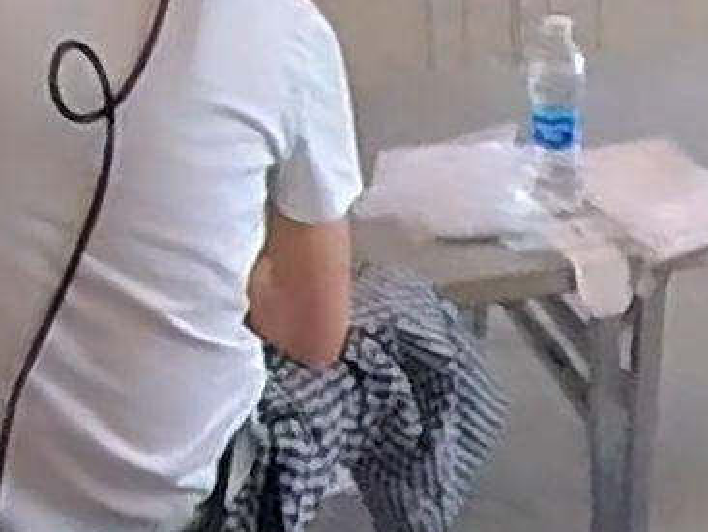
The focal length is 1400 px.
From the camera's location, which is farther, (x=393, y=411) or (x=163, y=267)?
(x=393, y=411)

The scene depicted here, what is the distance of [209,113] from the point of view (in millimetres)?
948

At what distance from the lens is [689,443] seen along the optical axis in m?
1.700

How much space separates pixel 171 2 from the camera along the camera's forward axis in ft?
3.169

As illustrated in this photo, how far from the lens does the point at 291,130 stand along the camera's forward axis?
3.311 feet

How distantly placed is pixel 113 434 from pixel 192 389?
0.064 meters

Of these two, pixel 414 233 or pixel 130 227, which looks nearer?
pixel 130 227

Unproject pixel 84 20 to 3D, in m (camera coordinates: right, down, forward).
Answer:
(-0.175, -0.159, 0.943)

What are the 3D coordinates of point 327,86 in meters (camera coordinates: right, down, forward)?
(-0.019, -0.133, 1.060)

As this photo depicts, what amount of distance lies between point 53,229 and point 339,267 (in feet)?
1.051

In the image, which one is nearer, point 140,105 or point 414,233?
point 140,105

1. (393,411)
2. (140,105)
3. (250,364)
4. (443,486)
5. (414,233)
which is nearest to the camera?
(140,105)

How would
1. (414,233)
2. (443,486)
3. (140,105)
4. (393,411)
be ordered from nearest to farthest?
1. (140,105)
2. (393,411)
3. (443,486)
4. (414,233)

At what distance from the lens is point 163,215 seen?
3.111ft

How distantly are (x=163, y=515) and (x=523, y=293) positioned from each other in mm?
752

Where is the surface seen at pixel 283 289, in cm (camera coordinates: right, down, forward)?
(-5.8, 1.9, 115.9)

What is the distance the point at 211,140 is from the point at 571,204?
75.8 cm

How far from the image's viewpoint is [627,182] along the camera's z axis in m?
1.632

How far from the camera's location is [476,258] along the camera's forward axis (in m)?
1.628

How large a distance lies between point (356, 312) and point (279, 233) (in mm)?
155

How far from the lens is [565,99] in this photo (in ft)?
5.290

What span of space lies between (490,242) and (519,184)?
0.306ft

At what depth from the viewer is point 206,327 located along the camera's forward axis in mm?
983
